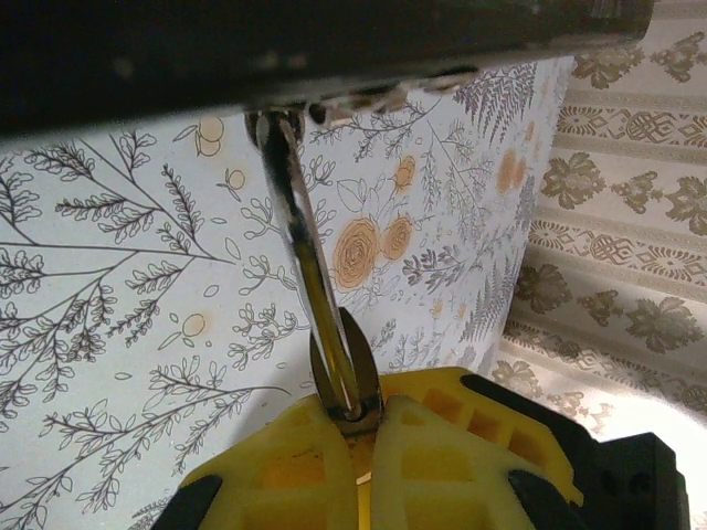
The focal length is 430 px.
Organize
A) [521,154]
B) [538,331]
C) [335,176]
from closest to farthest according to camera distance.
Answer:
[335,176] → [521,154] → [538,331]

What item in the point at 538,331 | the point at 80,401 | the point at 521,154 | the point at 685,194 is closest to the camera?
the point at 80,401

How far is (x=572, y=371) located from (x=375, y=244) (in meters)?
0.438

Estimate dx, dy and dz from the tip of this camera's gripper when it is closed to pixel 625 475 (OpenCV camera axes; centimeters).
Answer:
(7.4, 2.5, 2.7)

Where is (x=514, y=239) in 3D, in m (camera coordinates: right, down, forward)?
(0.170, -0.029, 0.467)

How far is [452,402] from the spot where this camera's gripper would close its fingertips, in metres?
0.033

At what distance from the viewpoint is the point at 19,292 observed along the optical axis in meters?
0.109

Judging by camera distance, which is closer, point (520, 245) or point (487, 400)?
point (487, 400)

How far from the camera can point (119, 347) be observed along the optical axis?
13.6cm

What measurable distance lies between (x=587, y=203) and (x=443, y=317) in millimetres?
288

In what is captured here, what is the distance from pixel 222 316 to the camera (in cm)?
16.7

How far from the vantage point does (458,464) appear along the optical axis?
6.9 centimetres

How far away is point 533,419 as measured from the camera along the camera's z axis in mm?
122

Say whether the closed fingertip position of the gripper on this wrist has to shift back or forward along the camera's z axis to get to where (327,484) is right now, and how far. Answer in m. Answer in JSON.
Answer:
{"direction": "back", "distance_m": 0.033}

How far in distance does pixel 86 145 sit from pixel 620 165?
0.541 metres

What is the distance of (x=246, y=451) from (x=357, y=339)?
0.031m

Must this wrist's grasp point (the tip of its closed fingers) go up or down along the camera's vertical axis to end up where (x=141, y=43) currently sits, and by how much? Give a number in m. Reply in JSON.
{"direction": "up", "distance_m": 0.053}

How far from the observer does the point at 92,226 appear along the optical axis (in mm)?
119

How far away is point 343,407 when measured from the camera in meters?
0.086

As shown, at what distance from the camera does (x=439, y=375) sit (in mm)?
123

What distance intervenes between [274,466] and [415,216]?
216mm

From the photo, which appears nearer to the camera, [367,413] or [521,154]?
[367,413]

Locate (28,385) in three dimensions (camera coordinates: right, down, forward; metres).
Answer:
(-0.091, 0.033, 0.117)

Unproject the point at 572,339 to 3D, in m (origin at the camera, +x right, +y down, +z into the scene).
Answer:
(0.276, 0.095, 0.548)

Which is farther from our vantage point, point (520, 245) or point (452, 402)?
point (520, 245)

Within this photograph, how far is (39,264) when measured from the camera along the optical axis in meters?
0.111

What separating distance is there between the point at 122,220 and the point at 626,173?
53.4 centimetres
